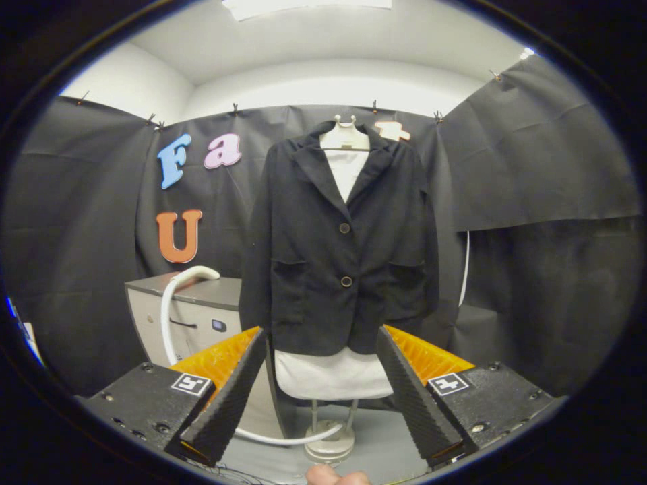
Can you tell how far the jacket @ column 340, row 242 is from the camera in centimetres? Spell it out.

forty-seven centimetres

Which lies at the greater depth: the spot at pixel column 225, row 176 or the white form @ column 333, row 374?

the spot at pixel column 225, row 176

From the camera, how far is the spot at pixel column 205, row 325 in centimetres? Spell it out.

forty-six centimetres

